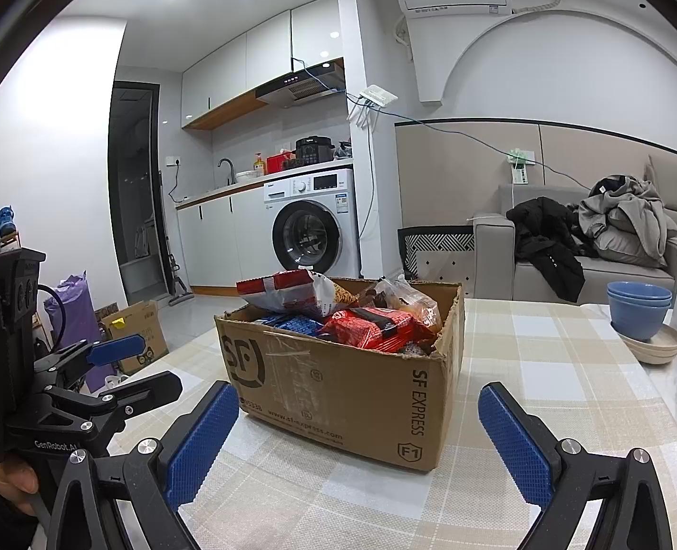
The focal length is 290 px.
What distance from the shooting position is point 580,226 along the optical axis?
1251 mm

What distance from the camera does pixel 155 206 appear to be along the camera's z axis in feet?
8.481

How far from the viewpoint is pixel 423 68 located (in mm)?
1761

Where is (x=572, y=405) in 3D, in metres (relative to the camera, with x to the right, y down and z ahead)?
(0.248, 0.133, 0.212)

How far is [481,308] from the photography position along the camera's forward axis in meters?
0.496

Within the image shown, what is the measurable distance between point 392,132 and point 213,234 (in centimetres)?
175.3

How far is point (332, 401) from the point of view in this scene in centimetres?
20.2

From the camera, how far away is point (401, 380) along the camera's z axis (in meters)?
0.169

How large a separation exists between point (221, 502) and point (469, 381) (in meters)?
0.290

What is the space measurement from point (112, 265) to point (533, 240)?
2449 mm

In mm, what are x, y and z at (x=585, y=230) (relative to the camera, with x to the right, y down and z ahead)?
(1395, -299, 1217)

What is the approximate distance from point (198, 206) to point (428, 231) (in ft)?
6.817

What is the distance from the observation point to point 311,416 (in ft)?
0.722

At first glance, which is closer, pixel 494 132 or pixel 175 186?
pixel 494 132

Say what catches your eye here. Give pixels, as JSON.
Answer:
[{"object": "beige dish", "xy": [654, 347]}]

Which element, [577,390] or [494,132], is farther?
[494,132]

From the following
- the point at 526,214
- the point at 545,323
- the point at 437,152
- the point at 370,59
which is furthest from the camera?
the point at 437,152

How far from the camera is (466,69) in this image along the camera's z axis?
64.79 inches
